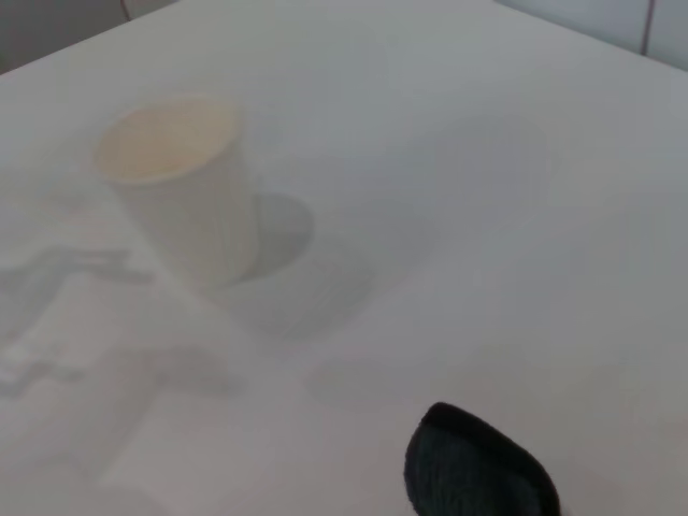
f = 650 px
When the point at x=520, y=181 and the point at x=355, y=500 are compared by distance to the camera, the closer is the point at x=355, y=500.
The scene depth at the point at x=393, y=431 is 28 centimetres.
Looking through the camera, the point at x=190, y=247 is about 33 centimetres away.
Of the point at x=353, y=333 and the point at x=108, y=65, the one in front from the camera's view is the point at x=353, y=333.
Measured from the camera, the point at x=450, y=264 is 34 centimetres away.
Measured in 3D, the distance from the point at x=108, y=65 to the point at x=353, y=333 is 38 centimetres.
